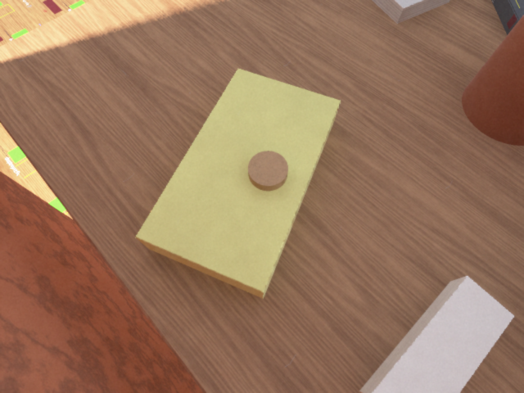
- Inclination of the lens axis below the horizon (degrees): 65 deg
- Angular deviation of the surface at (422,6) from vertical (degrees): 1 deg
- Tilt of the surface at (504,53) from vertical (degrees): 0 deg
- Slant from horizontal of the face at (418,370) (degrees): 0 deg
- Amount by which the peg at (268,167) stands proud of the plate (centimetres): 0.9 centimeters
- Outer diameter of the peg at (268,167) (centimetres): 3.0 centimeters
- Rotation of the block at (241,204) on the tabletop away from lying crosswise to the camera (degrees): 67 deg
